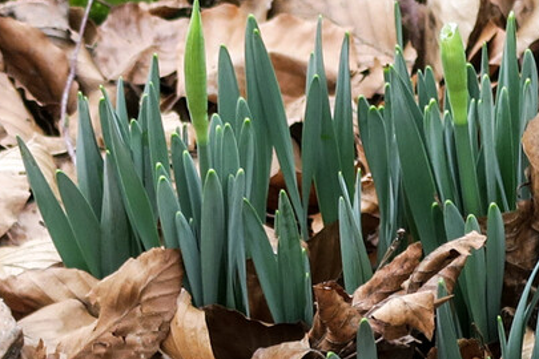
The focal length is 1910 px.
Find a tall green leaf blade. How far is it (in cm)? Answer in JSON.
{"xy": [52, 212], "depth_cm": 71.6}
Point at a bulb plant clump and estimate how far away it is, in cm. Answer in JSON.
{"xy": [474, 186], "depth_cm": 67.4}
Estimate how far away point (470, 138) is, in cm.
66.6
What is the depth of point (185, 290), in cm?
70.2
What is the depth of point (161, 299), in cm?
70.1
